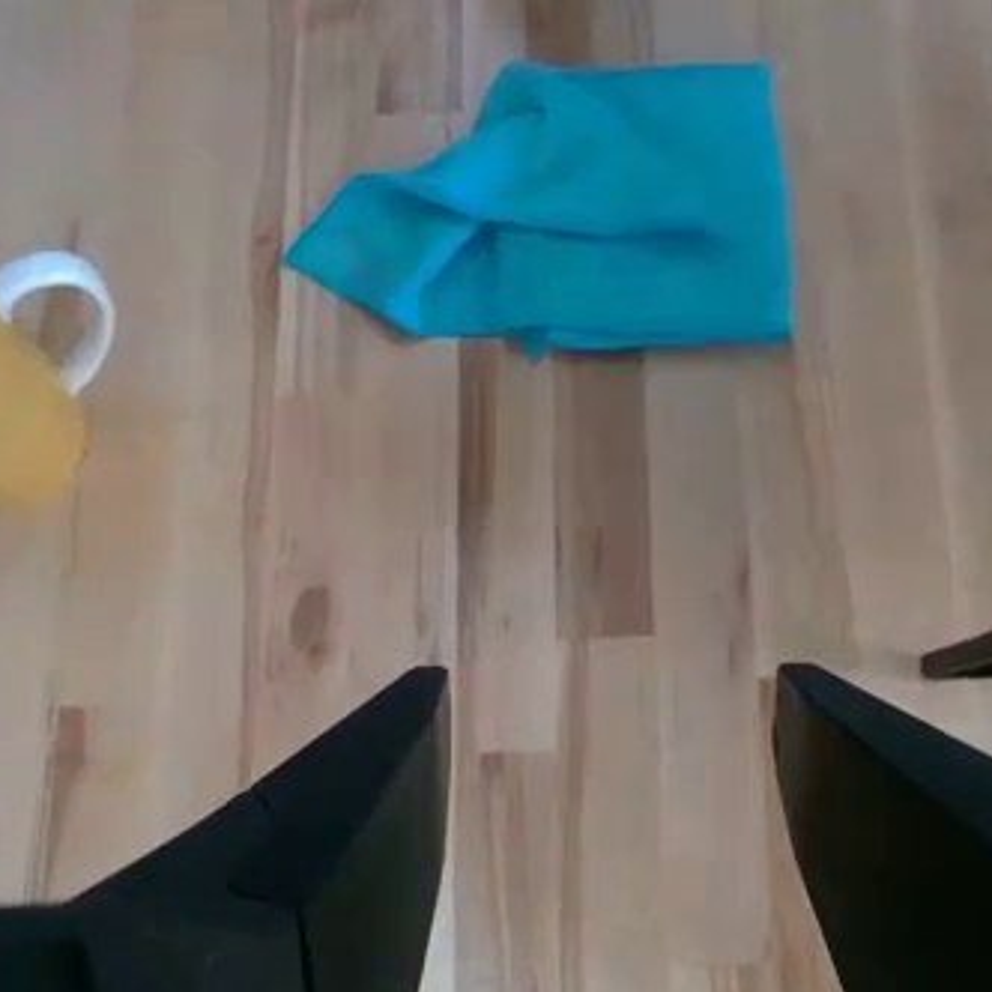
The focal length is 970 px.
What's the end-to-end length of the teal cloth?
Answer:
0.221 m
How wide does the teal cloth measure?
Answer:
0.138 m
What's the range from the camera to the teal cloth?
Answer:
0.456 m
